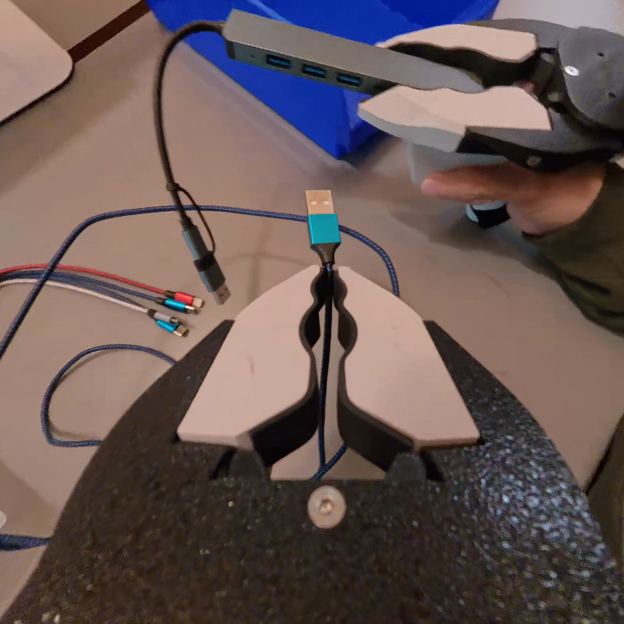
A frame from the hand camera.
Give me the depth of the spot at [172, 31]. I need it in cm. 31.7 centimeters
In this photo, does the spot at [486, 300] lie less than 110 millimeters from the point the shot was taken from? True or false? False
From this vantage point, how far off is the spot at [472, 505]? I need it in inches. 2.0 inches
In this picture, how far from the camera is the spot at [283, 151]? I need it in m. 0.281 meters
